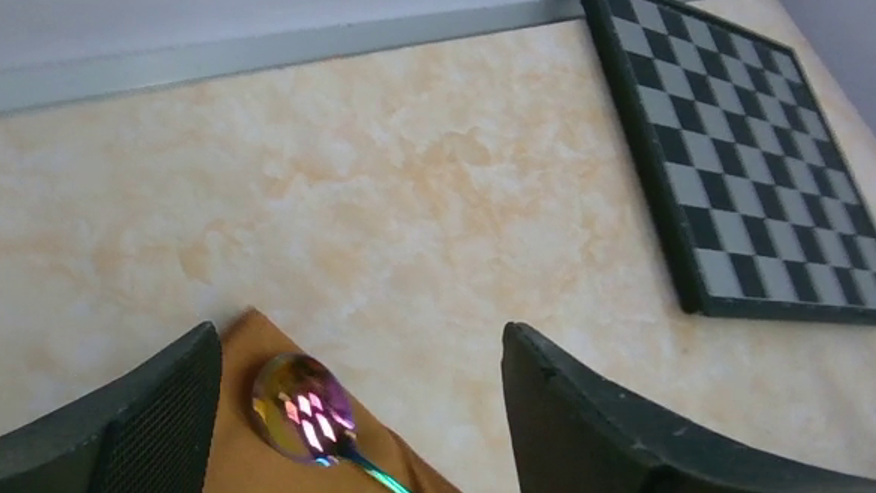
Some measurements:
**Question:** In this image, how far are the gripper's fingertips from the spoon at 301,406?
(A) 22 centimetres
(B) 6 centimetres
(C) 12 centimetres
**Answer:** C

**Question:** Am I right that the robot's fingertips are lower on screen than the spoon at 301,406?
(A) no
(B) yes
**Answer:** A

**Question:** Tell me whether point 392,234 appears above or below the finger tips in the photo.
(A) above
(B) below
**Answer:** A

